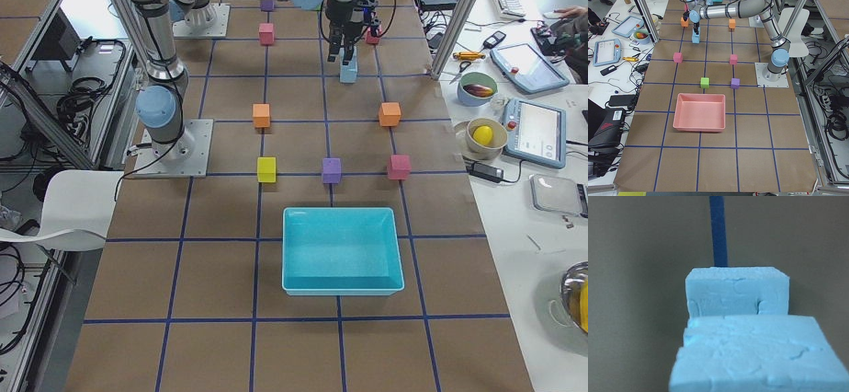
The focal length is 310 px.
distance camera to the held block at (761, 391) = 10 centimetres.
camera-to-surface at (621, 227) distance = 22 centimetres.
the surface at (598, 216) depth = 22 centimetres.
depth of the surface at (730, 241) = 22 centimetres.
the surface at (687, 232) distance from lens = 22 centimetres.
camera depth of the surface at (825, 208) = 22 centimetres.
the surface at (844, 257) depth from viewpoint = 22 centimetres.
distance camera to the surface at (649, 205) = 22 centimetres.
